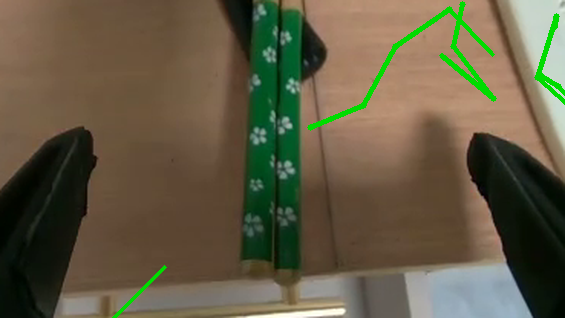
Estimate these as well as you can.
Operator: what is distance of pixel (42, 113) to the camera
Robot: 13.7 cm.
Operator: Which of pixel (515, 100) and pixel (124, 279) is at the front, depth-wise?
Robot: Pixel (124, 279).
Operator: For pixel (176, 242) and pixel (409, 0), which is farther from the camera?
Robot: Pixel (409, 0).
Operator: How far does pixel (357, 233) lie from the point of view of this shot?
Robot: 13.6 cm.
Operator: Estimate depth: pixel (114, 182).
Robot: 13.3 cm.
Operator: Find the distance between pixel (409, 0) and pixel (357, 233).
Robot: 7.9 cm.
